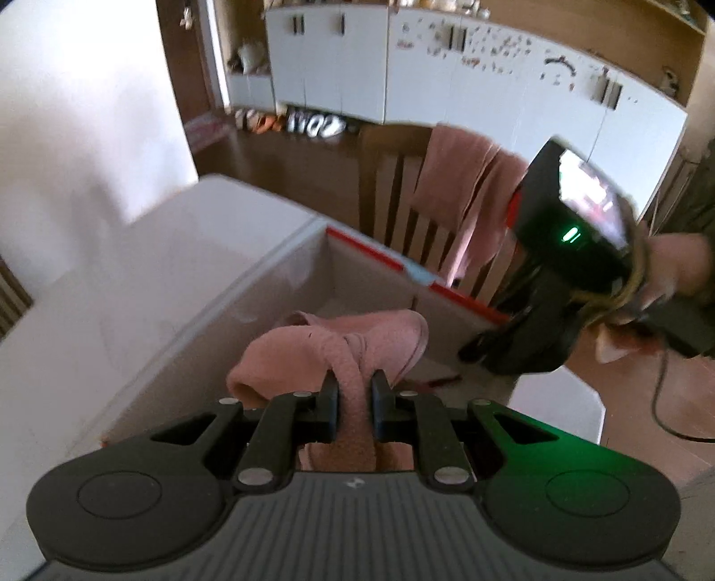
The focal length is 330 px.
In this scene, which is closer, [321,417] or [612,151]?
[321,417]

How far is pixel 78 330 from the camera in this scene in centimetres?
36.4

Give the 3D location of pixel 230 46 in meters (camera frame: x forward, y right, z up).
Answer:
(2.166, -1.082, 2.199)

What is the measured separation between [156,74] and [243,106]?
1.92 metres

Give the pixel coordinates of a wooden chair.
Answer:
(393, 188)

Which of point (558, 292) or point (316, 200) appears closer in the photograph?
point (558, 292)

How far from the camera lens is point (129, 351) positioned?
35.0cm

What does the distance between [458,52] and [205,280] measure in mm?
1698

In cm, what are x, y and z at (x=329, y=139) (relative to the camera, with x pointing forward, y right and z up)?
(221.4, -18.2, 114.0)

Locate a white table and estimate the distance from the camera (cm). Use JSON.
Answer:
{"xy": [90, 322], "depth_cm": 37.3}

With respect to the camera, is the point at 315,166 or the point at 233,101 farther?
the point at 233,101

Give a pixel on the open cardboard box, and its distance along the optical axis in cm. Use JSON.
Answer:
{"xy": [286, 286], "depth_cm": 30.9}

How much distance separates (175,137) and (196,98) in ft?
6.27

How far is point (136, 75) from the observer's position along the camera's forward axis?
0.79 m

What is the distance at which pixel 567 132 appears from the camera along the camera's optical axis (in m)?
1.27

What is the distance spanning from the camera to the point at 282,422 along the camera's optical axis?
0.08 m

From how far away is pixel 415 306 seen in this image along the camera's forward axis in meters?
0.30

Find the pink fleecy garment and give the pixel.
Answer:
(331,353)

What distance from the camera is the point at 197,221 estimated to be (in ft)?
1.62

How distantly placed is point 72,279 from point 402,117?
1933 mm

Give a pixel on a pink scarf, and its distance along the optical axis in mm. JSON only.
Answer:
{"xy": [465, 188], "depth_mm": 606}

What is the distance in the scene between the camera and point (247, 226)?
19.04 inches
